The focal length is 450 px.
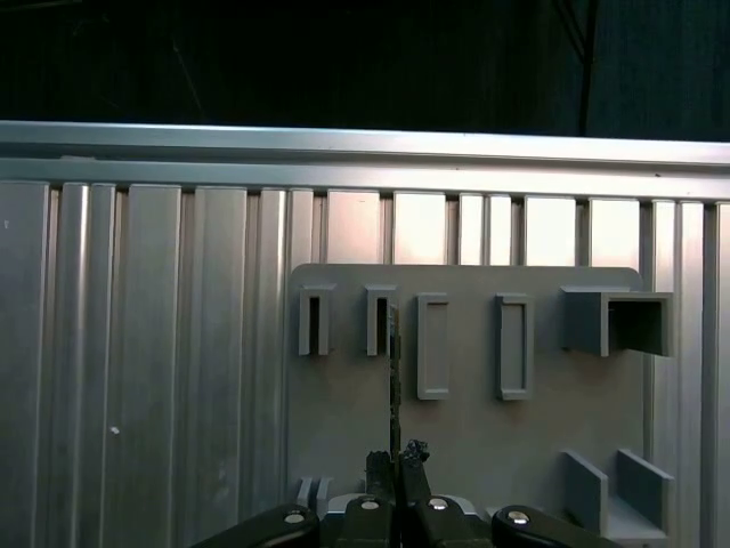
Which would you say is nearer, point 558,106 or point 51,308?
point 51,308

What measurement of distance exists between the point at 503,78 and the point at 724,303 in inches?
38.33

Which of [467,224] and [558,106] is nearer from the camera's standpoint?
[467,224]

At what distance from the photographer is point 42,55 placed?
1077 mm

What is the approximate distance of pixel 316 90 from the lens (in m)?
1.089

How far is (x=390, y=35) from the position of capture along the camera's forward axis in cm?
109.7

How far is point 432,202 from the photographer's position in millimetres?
269

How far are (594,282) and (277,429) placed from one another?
0.676 feet

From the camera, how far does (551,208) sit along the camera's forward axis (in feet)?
0.889

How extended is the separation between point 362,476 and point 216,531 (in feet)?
0.304

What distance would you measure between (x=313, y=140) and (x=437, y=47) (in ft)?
3.232

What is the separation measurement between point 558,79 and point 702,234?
3.230 feet

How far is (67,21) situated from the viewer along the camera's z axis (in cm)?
108.2

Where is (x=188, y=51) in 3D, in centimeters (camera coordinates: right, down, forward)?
(-42.4, -55.4, 108.8)

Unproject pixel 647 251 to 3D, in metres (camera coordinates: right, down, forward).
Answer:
(0.173, -0.017, 0.273)

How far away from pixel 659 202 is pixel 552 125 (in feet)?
3.039

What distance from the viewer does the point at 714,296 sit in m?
0.272

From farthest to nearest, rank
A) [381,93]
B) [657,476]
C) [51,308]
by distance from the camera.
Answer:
1. [381,93]
2. [51,308]
3. [657,476]

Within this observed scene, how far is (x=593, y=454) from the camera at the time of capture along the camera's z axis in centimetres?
26.3

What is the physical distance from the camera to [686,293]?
0.272m

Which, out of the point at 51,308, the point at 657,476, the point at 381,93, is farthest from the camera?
the point at 381,93

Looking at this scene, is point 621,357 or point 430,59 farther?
point 430,59

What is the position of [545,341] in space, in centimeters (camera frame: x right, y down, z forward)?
(10.7, 3.6, 26.4)
